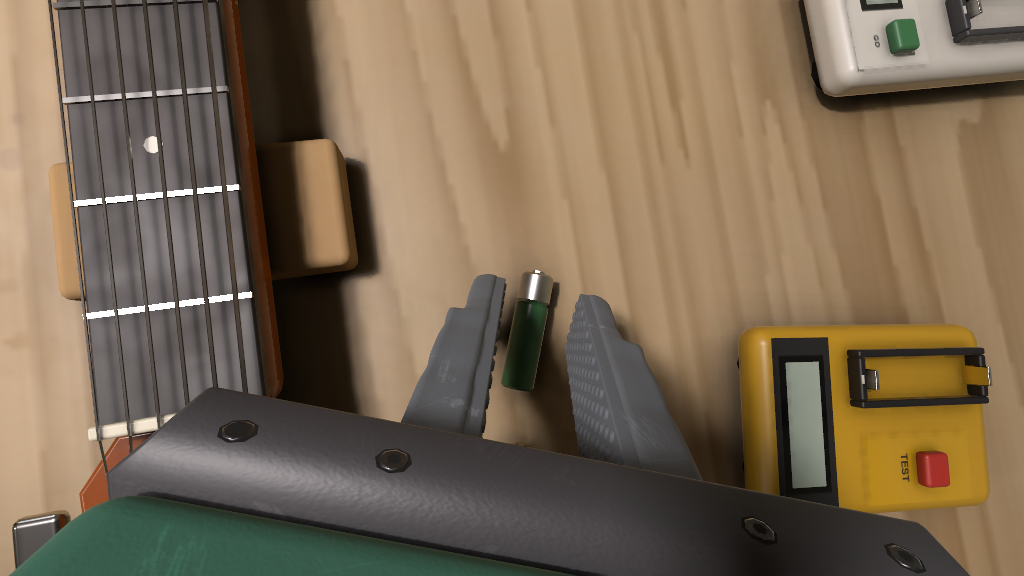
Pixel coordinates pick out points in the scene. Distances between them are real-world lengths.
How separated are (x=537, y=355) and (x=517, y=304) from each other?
0.89 inches

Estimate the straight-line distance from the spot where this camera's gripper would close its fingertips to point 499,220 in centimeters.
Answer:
5.3

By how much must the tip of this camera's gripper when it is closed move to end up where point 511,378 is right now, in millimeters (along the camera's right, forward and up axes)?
(-9, 15, -26)

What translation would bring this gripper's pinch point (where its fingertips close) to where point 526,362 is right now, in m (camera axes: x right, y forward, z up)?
(-0.003, 0.015, -0.020)

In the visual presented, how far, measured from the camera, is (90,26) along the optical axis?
6.09 inches

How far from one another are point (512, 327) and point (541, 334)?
12 mm

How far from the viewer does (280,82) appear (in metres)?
0.210

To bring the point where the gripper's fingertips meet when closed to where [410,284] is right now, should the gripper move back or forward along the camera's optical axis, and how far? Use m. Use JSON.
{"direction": "forward", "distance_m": 0.025}

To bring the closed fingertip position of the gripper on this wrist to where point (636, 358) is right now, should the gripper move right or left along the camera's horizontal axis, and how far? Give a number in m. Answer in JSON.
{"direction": "right", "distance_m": 0.025}

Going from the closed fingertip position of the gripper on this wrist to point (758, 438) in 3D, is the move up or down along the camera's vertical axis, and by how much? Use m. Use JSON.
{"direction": "down", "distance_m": 0.052}

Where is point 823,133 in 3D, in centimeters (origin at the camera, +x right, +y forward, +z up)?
(15.3, 24.4, 7.6)

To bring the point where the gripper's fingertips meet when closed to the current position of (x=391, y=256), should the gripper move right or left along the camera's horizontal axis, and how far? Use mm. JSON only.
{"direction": "left", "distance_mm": 60}

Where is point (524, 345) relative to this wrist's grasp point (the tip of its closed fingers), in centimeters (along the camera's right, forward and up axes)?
(-0.4, 1.6, -1.3)

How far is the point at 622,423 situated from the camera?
0.106 m

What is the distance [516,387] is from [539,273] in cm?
4.7

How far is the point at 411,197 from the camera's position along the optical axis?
213mm

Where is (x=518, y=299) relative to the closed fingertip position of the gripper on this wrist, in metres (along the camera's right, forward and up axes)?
(-0.006, 0.023, 0.005)

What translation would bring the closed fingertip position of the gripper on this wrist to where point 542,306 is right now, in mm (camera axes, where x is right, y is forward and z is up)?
(4, 19, 2)

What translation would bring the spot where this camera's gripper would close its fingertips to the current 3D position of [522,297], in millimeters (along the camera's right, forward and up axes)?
(-5, 20, 6)

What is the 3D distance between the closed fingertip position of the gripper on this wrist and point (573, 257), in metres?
0.047
